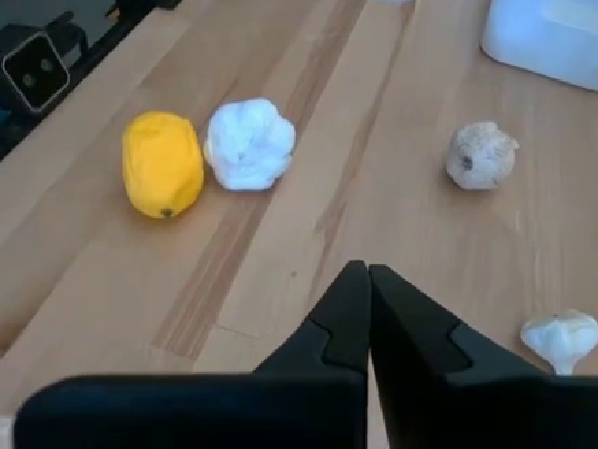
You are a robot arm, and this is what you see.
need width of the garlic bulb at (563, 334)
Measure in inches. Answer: 1.2 in.
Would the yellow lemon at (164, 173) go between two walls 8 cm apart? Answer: Yes.
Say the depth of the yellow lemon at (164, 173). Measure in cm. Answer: 25.3 cm.
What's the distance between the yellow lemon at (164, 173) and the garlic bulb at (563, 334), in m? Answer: 0.226 m.
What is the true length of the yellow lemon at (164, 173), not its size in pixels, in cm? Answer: 6.2 cm.
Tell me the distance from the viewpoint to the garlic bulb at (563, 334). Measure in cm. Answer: 21.5 cm.
